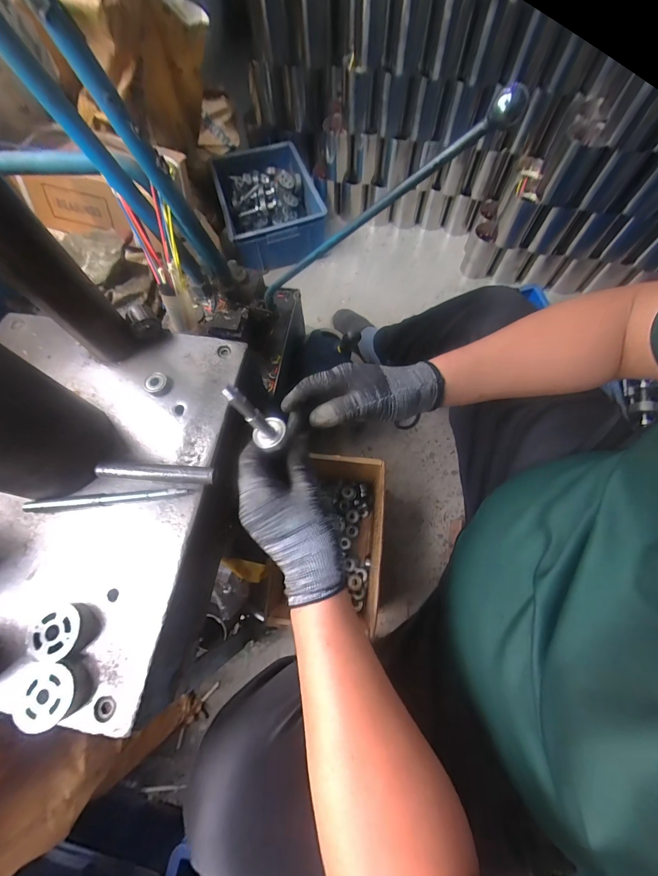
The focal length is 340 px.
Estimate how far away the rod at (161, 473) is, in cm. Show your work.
Edges: (95, 468), (213, 476)
Physical size ~ 14.3 cm
Size in the image = sqrt((213 - 95)**2 + (476 - 468)**2) = 118 px
Depth = focal length * physical size / size in the image = 340 * 14.3 / 118 = 41.2 cm
